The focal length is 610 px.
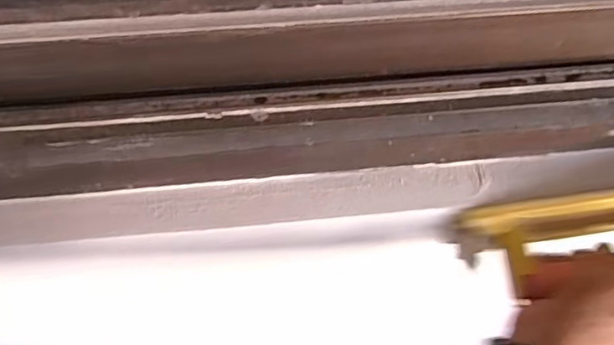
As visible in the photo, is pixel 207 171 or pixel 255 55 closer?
pixel 255 55

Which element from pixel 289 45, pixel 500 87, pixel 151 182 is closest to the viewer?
pixel 289 45

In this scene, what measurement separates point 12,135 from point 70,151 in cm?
3.0

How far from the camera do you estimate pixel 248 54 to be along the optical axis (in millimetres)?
331

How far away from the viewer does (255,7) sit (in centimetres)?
31.1

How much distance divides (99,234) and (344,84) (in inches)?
7.06

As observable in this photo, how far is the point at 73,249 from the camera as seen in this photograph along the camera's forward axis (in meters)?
0.400

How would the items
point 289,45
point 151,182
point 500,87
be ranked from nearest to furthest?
point 289,45 < point 500,87 < point 151,182

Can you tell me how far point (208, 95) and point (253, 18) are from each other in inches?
2.43

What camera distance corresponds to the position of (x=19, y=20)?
1.003ft

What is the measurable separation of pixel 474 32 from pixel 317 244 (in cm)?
18.6

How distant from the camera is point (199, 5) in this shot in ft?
1.012

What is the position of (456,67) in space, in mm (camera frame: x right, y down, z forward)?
(88, -61, 358)

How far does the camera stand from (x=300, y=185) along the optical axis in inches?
15.77

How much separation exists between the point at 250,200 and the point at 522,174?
18.2 centimetres

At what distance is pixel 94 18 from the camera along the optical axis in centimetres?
30.6

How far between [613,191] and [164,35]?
0.961 feet

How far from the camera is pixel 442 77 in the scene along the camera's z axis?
1.185ft

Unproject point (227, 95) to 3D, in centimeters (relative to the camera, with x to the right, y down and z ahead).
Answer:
(-4.5, -4.3, 35.4)

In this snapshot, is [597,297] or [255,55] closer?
[255,55]

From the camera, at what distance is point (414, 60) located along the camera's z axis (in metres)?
0.350

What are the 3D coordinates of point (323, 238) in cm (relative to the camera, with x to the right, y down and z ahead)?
(1.2, 4.6, 42.7)

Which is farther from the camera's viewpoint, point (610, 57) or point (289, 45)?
point (610, 57)
